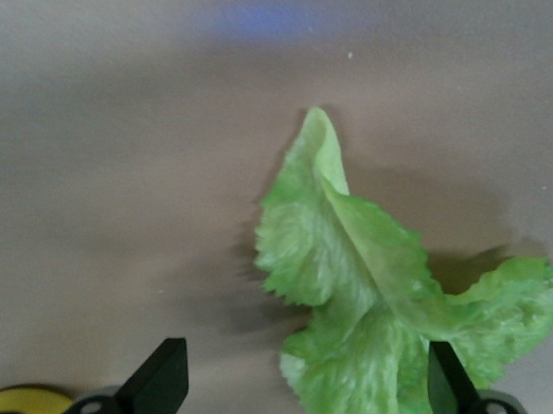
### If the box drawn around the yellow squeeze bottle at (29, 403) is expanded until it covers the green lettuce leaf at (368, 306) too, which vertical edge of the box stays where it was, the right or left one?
Left.

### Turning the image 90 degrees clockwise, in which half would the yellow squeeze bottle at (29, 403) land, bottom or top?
Top.

